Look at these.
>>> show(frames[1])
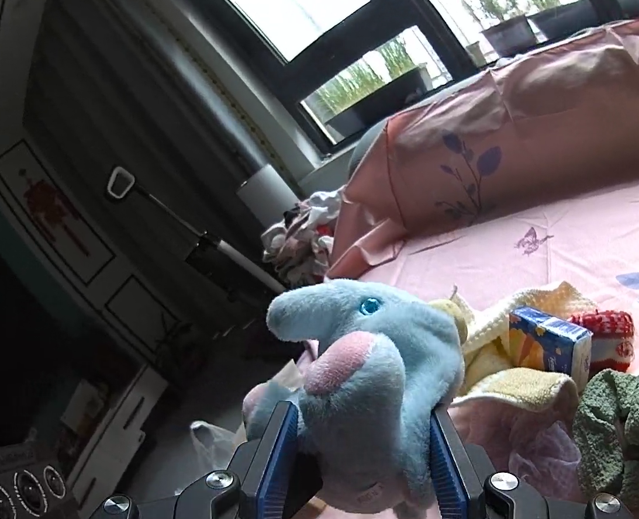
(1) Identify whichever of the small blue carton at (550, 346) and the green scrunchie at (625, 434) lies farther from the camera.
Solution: The small blue carton
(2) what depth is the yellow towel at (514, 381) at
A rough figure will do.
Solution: 21 cm
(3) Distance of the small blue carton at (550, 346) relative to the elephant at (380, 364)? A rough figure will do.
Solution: 19 cm
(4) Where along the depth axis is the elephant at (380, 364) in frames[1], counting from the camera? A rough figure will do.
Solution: 9 cm
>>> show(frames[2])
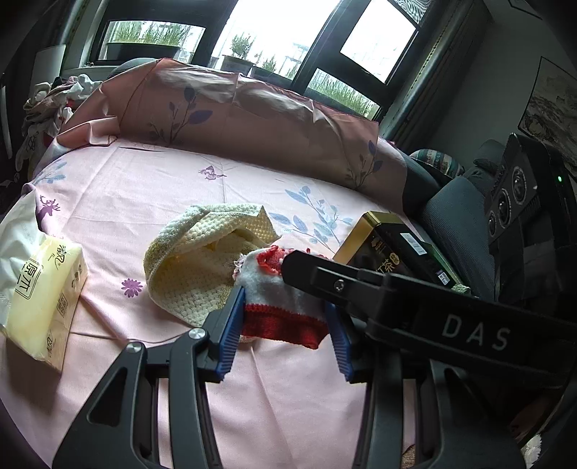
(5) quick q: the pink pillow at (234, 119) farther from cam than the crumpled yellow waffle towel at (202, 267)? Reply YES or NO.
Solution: YES
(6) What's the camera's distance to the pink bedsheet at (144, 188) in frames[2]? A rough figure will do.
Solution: 30 cm
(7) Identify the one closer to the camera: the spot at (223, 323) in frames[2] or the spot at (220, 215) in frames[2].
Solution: The spot at (223, 323) in frames[2]
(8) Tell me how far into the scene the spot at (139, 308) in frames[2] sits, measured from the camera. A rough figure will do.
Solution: 18 cm
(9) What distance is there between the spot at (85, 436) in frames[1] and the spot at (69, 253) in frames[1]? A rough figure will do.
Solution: 115 cm
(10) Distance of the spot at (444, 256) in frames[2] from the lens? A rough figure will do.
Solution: 76 cm
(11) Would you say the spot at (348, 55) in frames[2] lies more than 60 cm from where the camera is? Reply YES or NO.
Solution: YES
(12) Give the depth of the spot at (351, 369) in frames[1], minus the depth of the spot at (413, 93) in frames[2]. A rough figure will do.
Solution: -92 cm
